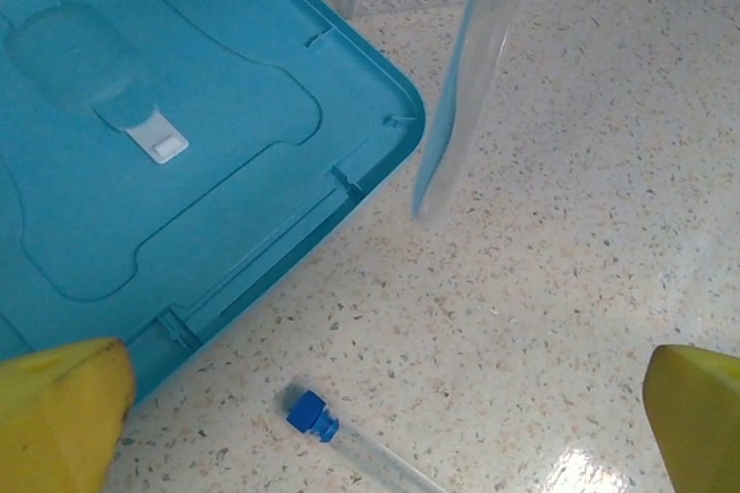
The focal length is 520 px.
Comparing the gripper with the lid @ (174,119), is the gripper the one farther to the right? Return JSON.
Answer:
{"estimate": true}
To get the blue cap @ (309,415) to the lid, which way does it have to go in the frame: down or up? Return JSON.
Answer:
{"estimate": "up"}
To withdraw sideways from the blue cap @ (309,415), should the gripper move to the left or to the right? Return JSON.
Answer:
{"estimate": "right"}
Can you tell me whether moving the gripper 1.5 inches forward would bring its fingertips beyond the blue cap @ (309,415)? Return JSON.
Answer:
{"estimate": false}
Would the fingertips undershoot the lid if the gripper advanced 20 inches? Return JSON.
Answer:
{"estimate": false}
